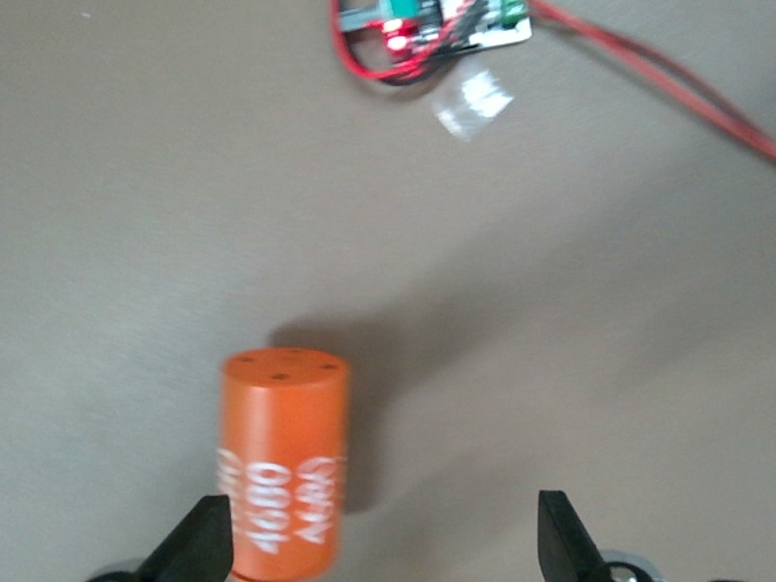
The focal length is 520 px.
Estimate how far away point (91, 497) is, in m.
0.230
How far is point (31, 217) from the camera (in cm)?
20.6
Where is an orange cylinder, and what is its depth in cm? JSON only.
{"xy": [283, 433], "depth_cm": 18.0}
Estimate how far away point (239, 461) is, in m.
0.182
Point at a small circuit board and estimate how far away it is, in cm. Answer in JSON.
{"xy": [411, 12], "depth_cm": 18.0}
